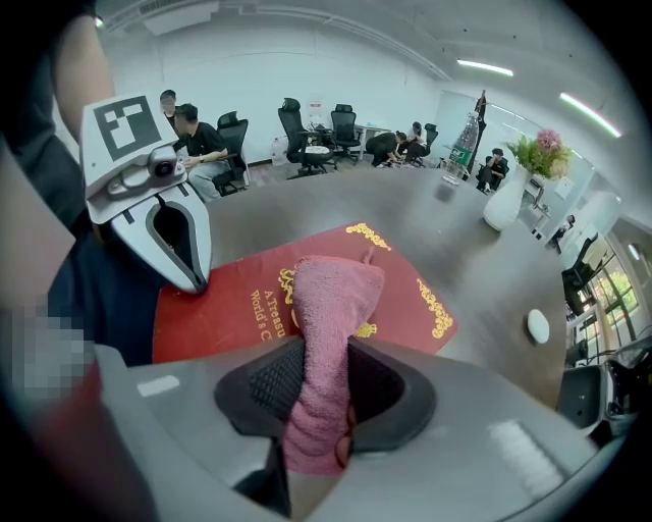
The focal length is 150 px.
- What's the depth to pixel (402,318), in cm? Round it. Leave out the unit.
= 12
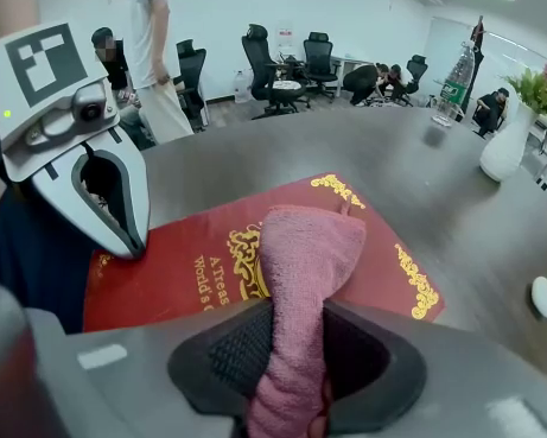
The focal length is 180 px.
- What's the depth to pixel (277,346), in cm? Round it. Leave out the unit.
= 9
